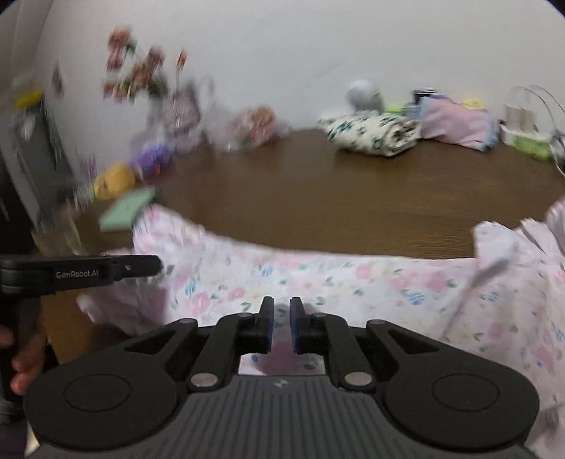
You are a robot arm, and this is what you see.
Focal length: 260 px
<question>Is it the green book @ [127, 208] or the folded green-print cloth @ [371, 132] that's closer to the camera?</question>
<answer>the folded green-print cloth</answer>
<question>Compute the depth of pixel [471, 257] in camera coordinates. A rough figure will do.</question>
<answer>around 0.20 meters</answer>
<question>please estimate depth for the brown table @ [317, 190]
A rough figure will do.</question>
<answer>around 0.38 meters</answer>
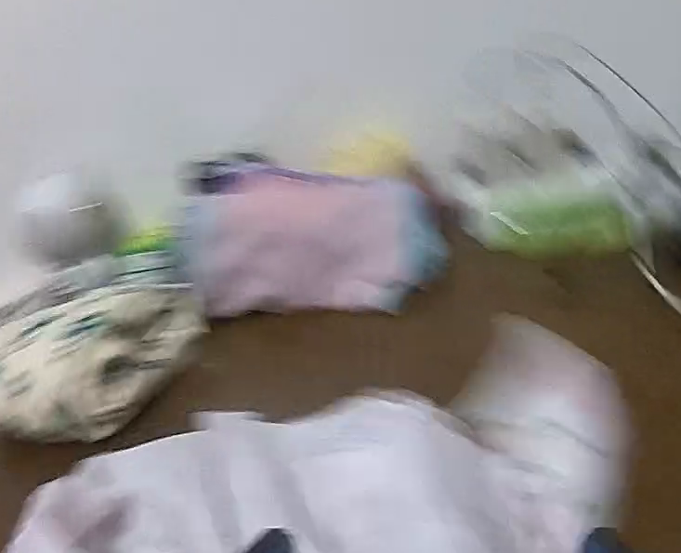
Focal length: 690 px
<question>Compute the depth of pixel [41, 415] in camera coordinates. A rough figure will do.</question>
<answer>around 0.39 meters</answer>
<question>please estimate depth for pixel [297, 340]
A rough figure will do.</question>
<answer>around 0.44 meters</answer>
